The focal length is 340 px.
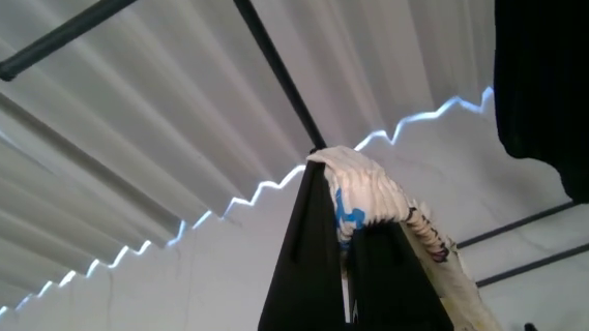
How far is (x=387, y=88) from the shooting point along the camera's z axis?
1.531 m

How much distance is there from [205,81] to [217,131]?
26.3 centimetres

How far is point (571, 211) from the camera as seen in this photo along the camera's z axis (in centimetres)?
105.8

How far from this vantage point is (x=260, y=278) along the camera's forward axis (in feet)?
4.706

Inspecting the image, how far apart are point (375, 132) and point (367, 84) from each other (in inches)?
11.21

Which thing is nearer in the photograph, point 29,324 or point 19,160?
point 19,160

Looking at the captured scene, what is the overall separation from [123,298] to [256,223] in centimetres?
79.8

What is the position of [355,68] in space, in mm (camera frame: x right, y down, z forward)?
(258, -408, 1418)

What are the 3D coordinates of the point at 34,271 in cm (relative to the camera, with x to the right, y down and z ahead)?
(-147.1, 60.2, 191.6)

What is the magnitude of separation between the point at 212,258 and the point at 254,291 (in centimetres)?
32.7

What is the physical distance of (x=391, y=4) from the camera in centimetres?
125.0

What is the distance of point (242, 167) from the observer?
1720 millimetres

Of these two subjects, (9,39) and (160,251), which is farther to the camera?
(160,251)

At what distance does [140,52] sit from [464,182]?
131.0 centimetres

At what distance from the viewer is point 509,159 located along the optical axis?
1258mm

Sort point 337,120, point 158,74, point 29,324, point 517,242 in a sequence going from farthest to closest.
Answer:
point 29,324 > point 337,120 > point 158,74 > point 517,242

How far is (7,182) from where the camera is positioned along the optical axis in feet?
4.853

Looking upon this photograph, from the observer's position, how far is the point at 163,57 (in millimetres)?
1250

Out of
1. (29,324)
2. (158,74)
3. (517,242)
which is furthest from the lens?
(29,324)

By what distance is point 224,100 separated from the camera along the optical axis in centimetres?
143.0

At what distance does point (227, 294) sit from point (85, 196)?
0.796m

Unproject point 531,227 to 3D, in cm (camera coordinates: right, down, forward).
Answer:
(79.6, 20.7, 109.0)

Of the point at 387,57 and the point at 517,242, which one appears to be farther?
the point at 387,57
